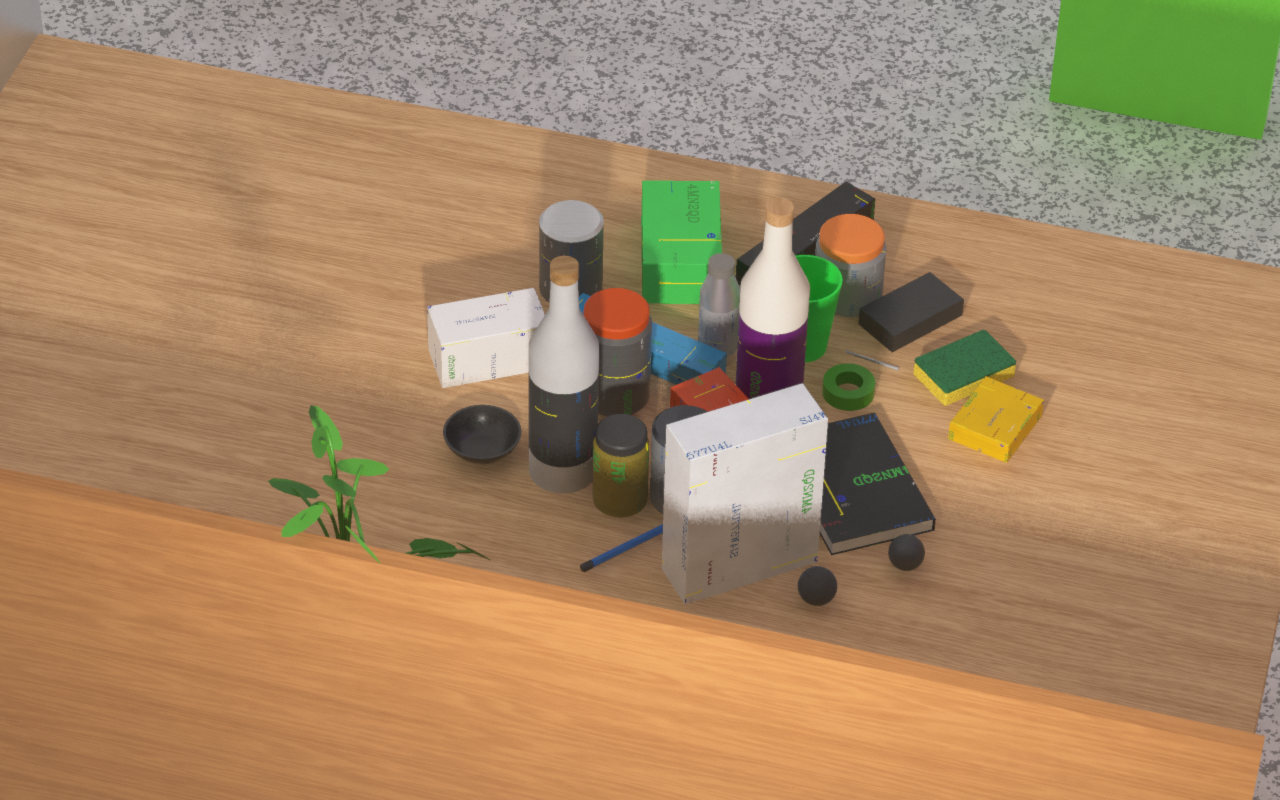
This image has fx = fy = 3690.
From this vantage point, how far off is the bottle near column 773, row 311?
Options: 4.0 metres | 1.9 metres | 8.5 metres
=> 4.0 metres
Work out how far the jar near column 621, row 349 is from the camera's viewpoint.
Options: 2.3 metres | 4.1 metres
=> 4.1 metres
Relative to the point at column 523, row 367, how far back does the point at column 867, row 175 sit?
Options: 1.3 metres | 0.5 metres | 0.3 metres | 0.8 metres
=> 1.3 metres
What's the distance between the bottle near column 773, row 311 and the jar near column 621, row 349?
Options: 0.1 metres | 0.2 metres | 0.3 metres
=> 0.2 metres
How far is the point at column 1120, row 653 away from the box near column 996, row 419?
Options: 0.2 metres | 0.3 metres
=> 0.3 metres
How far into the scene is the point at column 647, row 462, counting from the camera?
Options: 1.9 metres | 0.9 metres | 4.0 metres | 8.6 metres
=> 4.0 metres
